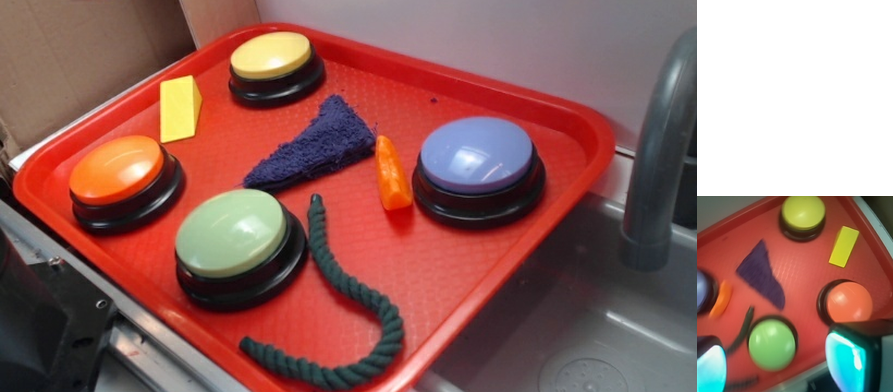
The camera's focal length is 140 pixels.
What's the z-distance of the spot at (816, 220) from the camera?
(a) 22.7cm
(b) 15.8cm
a
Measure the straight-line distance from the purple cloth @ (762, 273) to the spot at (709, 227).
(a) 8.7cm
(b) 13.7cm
b
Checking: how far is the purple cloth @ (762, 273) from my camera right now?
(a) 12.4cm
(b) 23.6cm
b
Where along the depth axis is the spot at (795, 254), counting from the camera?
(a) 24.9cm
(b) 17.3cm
a
